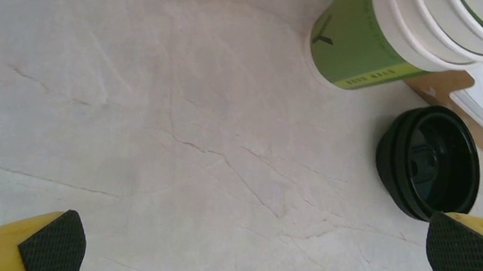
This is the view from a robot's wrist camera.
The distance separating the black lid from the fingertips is twenty-four centimetres.
